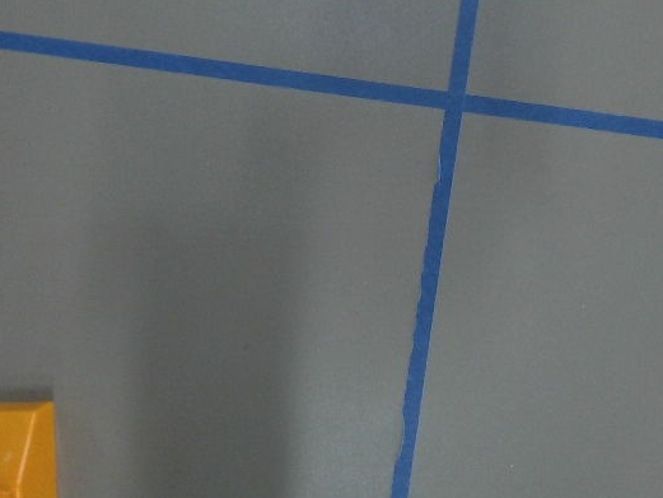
Pixel (425, 158) lies at roughly 330 millimeters from the camera.
Along the camera's viewing axis, pixel (337, 406) is 337 millimeters out.
The camera sees pixel (530, 166) at a depth of 328 millimeters.
